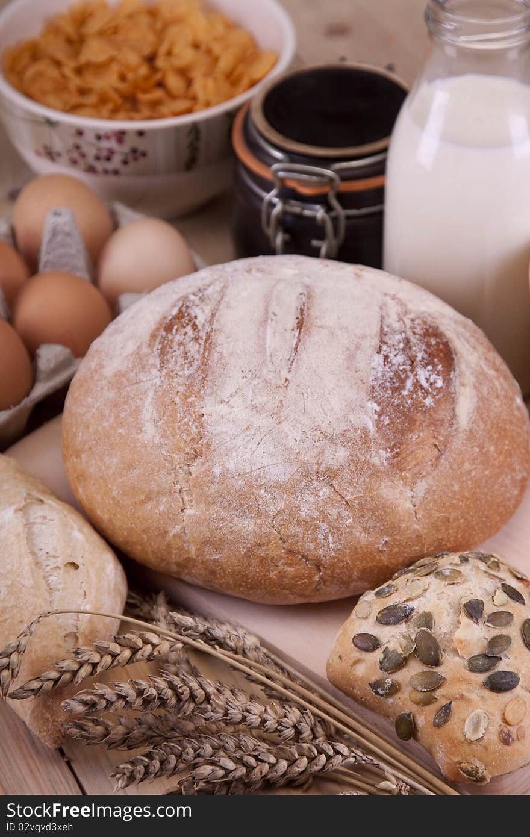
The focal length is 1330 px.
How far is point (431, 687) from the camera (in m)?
0.51
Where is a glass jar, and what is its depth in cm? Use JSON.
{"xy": [315, 164], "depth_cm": 67.3}
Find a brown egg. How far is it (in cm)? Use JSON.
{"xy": [58, 199], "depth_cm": 70.9}
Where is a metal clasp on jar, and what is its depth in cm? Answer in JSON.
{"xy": [303, 208], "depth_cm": 68.6}
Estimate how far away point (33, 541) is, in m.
0.56
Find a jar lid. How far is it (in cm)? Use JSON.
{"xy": [329, 111], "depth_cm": 69.7}
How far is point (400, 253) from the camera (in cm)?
65.0
